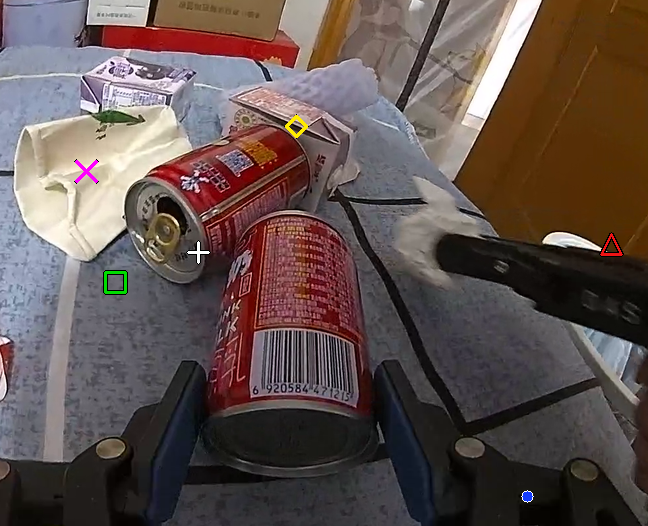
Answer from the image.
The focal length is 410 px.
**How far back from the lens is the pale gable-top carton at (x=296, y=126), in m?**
0.210 meters from the camera.

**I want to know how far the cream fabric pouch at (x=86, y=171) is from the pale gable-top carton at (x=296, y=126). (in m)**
Looks like 0.112 meters.

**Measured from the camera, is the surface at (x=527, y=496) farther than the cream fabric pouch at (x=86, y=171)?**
no

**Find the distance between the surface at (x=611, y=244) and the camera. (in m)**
The surface at (x=611, y=244) sits about 0.810 meters away.

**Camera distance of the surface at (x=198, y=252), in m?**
0.151 meters from the camera.

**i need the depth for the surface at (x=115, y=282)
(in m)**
Estimated at 0.154 meters.

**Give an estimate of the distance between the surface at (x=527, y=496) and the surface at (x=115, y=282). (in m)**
roughly 0.163 meters

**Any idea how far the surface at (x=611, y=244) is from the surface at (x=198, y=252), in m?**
Somewhere around 1.002 meters.

